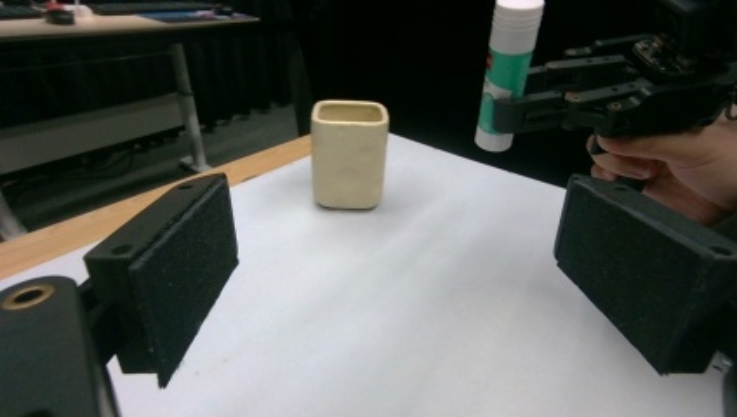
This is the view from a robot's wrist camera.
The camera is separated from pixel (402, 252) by 38.2 centimetres.
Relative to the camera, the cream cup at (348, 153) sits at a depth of 39.9 centimetres.
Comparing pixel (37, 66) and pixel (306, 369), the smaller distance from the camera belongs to pixel (306, 369).
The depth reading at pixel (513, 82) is 23.0 centimetres.
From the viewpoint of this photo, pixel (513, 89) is 23.4 centimetres away.
